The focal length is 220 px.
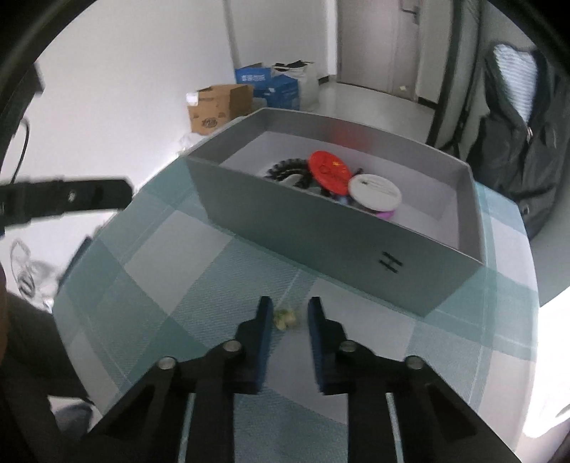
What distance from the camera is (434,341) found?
0.349ft

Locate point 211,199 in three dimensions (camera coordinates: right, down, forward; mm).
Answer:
(-56, -33, 145)

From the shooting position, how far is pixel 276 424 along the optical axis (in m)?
0.088

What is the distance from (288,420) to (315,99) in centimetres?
164.6

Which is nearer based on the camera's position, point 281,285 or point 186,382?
point 186,382

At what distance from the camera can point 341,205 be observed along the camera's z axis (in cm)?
8.9

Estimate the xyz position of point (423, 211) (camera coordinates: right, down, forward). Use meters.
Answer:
(0.113, -0.030, 0.161)

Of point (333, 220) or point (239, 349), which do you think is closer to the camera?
point (239, 349)

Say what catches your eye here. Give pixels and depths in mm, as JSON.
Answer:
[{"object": "box", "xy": [320, 231], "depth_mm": 109}, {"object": "small yellowish trinket", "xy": [285, 317], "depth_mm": 120}]

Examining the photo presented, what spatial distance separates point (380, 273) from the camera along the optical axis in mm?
108

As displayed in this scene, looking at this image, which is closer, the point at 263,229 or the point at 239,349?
the point at 239,349

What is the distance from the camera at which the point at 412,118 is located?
1.303 metres

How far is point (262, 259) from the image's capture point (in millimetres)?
149

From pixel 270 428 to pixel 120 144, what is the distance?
3.366ft

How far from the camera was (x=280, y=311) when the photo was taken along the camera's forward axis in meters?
0.126

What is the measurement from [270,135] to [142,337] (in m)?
0.201

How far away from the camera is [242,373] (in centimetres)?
6.6

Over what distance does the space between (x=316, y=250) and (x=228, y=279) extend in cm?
6.2
